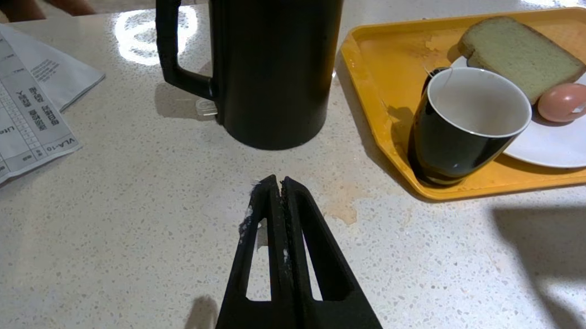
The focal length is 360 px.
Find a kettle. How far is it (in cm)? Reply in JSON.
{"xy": [273, 72], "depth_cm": 33.6}
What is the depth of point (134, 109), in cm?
46.0
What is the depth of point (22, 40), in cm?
53.0
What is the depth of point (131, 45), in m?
0.526
